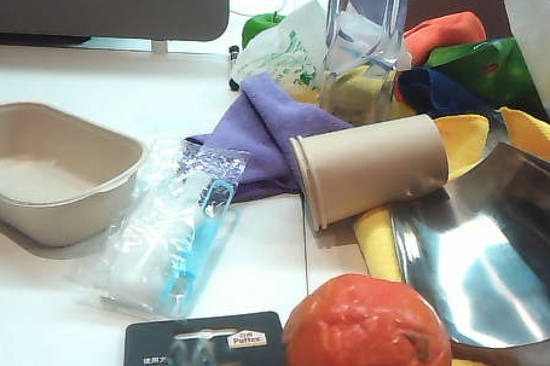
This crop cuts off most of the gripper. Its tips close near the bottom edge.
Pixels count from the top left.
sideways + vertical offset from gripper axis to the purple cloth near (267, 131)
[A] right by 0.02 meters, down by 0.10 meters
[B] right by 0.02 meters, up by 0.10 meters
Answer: [A] right by 0.02 meters, down by 0.10 meters
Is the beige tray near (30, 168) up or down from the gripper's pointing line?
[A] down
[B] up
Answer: [A] down
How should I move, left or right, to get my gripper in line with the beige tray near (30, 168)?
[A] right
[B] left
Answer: [B] left
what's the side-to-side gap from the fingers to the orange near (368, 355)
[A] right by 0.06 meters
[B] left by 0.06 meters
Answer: [A] right by 0.06 meters
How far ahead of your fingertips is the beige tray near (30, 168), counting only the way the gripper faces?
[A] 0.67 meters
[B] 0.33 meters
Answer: [B] 0.33 meters
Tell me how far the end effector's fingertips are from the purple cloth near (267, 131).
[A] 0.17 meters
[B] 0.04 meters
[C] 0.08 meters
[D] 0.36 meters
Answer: [D] 0.36 meters
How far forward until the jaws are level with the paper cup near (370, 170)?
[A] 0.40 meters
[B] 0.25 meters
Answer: [B] 0.25 meters
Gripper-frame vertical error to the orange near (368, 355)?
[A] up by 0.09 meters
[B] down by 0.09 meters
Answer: [B] down by 0.09 meters
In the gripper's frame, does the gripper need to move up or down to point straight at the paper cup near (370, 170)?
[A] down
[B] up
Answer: [A] down
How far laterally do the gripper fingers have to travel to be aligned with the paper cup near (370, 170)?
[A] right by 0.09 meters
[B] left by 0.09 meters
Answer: [A] right by 0.09 meters
